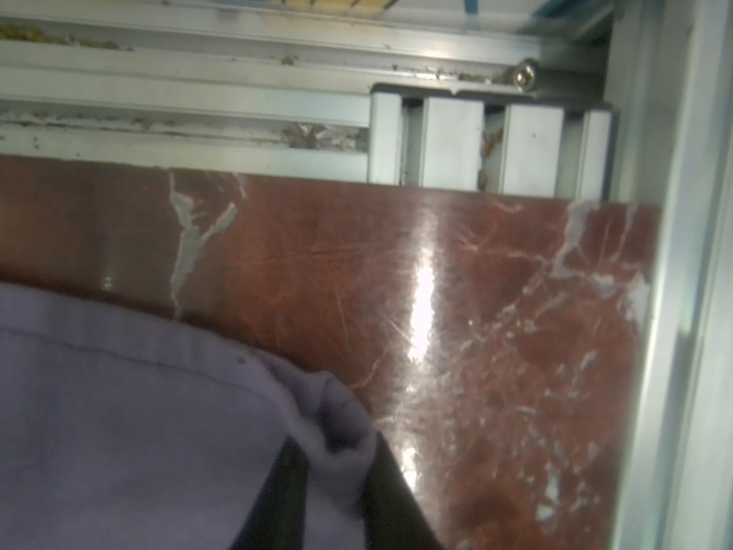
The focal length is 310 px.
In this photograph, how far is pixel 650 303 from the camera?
0.375 ft

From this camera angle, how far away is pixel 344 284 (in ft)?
0.316

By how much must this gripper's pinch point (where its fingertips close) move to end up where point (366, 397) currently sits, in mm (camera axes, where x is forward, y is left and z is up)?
(6, -9, 13)

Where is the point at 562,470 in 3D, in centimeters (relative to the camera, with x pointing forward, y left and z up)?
(11.6, -6.7, -6.3)

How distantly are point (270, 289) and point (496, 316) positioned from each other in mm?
73

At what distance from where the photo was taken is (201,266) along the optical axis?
3.50 inches

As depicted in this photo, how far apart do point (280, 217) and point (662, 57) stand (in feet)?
0.440

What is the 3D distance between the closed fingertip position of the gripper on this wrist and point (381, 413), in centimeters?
1.8

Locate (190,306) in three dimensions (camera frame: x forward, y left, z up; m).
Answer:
(0.089, 0.054, -0.009)

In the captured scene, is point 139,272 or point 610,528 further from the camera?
point 610,528

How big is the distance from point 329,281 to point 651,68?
0.128 metres

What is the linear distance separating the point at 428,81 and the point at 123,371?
0.145 m

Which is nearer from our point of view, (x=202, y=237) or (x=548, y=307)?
(x=202, y=237)

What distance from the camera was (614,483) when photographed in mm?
119

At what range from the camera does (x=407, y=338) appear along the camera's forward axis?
101 mm

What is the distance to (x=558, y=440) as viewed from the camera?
0.114 meters

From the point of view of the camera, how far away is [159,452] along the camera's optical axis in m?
0.085

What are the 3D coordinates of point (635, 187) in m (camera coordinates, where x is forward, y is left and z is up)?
(0.116, -0.091, 0.028)

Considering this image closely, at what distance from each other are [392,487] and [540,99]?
0.127 metres

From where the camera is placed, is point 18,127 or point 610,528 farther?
point 610,528

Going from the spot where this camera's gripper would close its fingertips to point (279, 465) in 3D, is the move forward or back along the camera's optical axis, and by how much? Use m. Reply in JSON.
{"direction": "back", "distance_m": 0.019}

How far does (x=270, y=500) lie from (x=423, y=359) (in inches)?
2.28

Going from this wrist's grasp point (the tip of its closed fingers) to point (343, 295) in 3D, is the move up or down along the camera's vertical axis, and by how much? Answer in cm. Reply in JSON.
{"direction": "up", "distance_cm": 4.4}

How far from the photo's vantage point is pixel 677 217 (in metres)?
0.112

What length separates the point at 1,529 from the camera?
80mm
